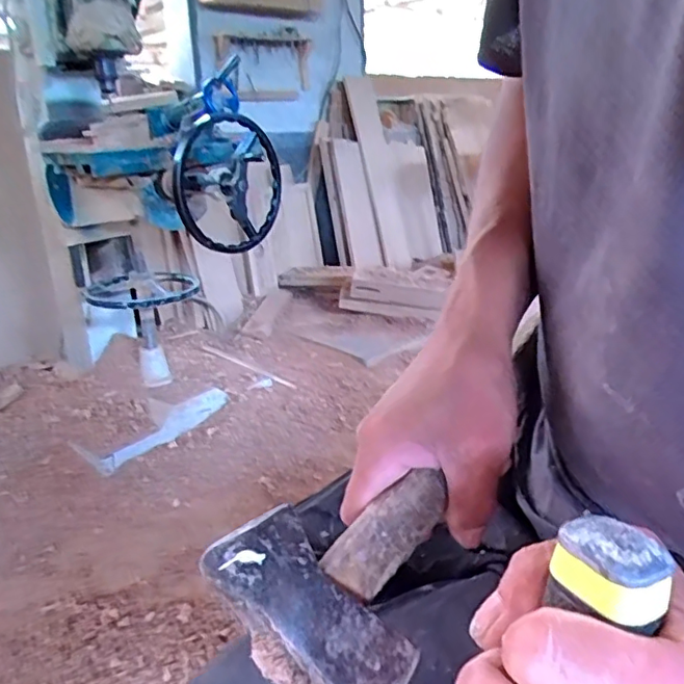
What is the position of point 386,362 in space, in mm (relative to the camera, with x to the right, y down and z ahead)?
(156, 72, 2138)

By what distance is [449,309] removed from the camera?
1.137 feet

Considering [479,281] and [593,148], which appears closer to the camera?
[593,148]

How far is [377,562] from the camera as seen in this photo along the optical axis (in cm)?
28.2

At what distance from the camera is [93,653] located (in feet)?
3.479

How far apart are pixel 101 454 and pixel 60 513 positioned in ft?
0.553

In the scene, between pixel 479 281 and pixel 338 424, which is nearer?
pixel 479 281

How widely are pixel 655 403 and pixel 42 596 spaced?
1.293 metres

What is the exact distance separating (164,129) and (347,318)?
129.1 centimetres

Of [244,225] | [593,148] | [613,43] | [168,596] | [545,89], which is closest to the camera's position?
[613,43]

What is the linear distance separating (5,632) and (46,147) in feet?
3.222

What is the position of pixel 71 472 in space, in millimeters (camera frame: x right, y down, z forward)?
(-674, 325, 1502)

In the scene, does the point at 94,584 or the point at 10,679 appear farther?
the point at 94,584

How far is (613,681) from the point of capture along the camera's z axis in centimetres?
15.7

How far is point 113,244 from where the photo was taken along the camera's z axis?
5.527 feet

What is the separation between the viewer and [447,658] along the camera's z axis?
13.03 inches

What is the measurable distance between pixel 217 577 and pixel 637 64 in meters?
0.259

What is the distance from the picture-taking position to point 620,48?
0.230m

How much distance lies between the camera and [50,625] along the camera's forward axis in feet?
3.695

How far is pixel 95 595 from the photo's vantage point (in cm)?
122.0

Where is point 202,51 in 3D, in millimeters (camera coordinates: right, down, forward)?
(-527, -1094, 2273)

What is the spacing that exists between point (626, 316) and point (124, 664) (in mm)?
1089

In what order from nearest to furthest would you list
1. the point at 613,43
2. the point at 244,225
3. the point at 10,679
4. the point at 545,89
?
the point at 613,43
the point at 545,89
the point at 10,679
the point at 244,225
